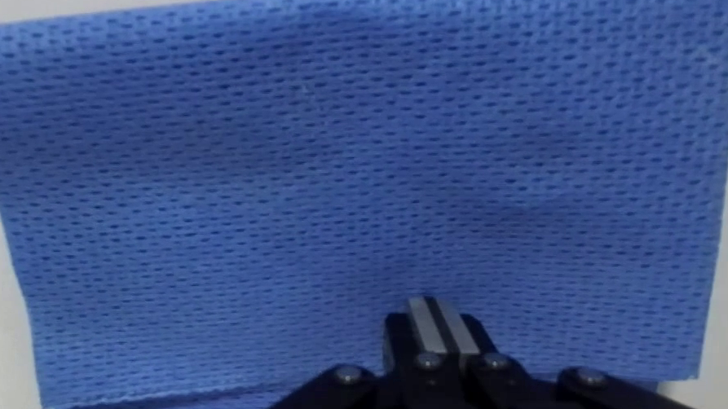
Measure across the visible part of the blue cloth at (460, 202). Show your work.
Real span: about 18.8 cm
Endpoints: (11, 252), (725, 174)
Apparent span = sqrt((725 - 11)^2 + (252 - 174)^2) = 718 px
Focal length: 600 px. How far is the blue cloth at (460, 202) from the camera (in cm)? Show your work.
Depth = focal length * real span / apparent span = 600 * 18.8 / 718 = 15.7 cm
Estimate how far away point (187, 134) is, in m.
0.148
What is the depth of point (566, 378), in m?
0.129
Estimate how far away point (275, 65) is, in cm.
14.1
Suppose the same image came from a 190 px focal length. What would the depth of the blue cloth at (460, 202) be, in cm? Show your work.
Depth = focal length * real span / apparent span = 190 * 18.8 / 718 = 5.0 cm
